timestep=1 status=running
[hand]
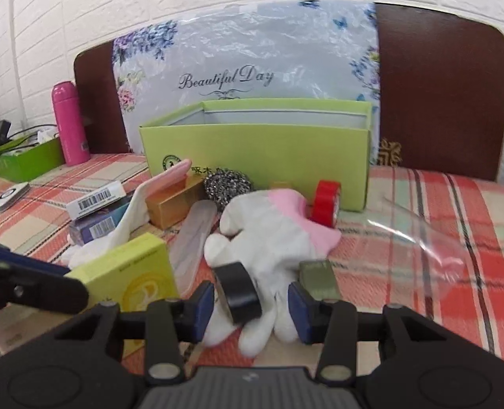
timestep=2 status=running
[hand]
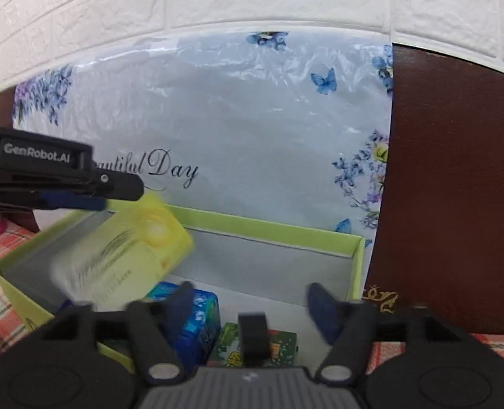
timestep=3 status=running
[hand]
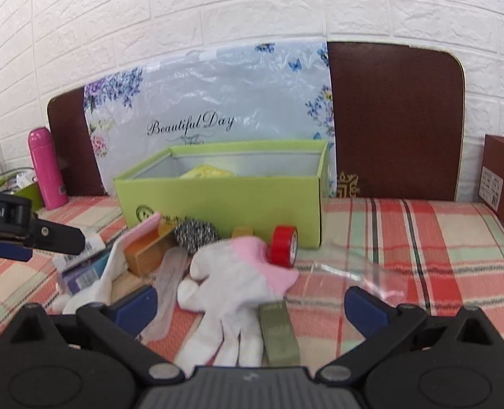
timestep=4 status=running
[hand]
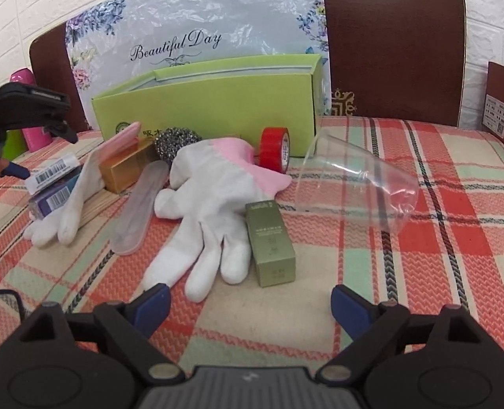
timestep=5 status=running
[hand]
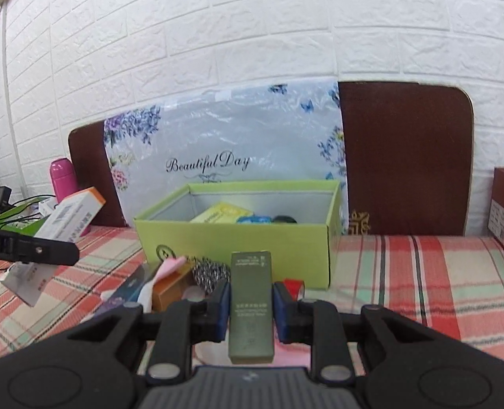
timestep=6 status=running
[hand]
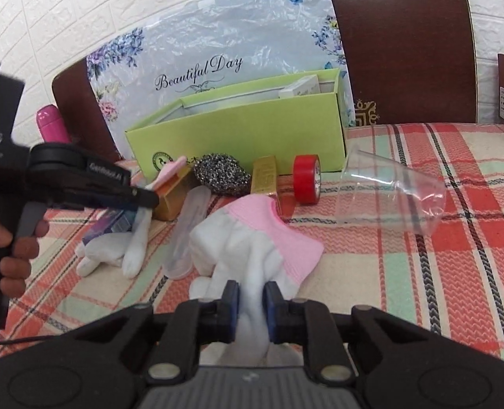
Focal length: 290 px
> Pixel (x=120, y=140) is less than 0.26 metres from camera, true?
no
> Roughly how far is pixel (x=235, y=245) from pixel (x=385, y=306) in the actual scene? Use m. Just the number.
0.104
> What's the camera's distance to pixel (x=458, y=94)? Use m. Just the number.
0.343
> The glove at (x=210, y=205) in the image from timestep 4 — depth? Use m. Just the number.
0.207
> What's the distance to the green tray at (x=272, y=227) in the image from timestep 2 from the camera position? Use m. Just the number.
0.244
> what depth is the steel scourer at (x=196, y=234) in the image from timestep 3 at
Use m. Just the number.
0.325
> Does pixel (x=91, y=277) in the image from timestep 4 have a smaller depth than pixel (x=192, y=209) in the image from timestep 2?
yes
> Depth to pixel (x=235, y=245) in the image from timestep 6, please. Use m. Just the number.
0.156
